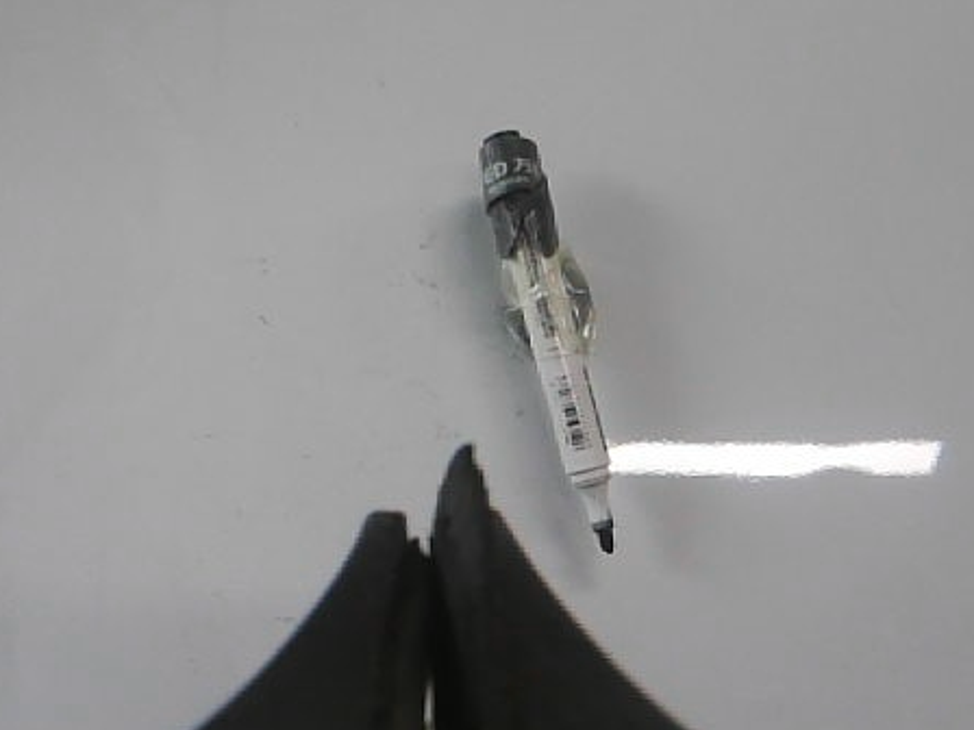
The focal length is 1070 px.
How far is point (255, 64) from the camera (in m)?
0.383
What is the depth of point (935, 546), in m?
0.343
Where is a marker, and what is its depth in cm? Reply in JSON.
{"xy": [551, 316], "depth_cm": 33.9}
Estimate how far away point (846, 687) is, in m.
0.337
